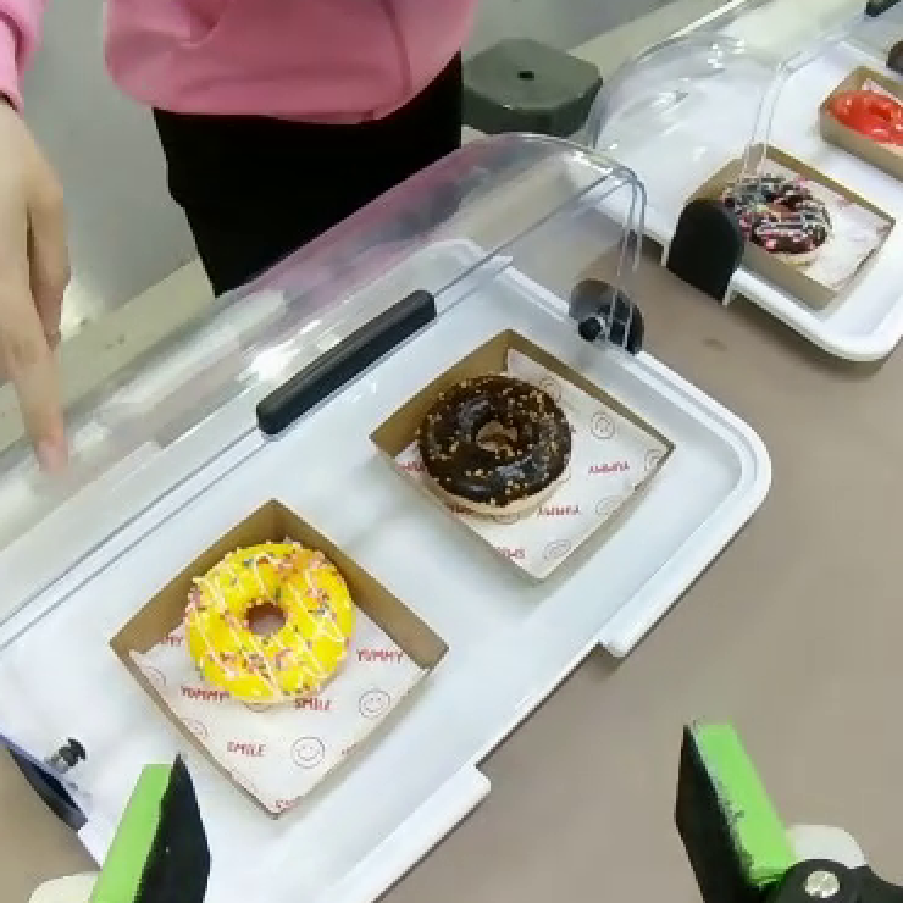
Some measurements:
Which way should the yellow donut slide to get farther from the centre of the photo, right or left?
left
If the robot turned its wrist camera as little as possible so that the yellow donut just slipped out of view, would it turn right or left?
right
